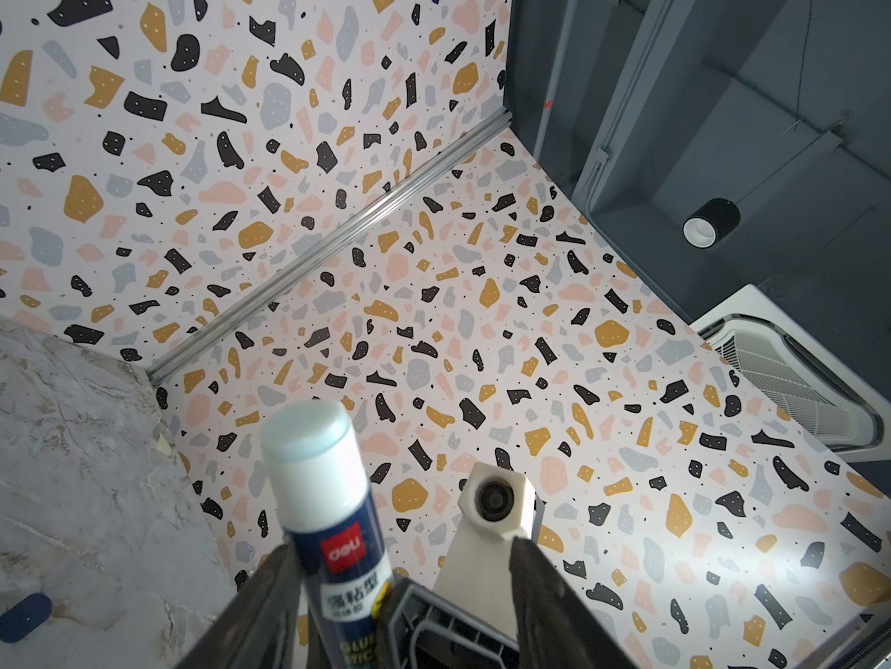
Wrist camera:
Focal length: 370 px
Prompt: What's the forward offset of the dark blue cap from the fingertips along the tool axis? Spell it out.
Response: Thirteen centimetres

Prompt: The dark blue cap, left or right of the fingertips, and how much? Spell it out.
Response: Left: thirty-two centimetres

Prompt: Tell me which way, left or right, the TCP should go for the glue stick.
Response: Left

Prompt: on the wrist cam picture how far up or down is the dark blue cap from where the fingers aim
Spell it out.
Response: Down: twenty-four centimetres

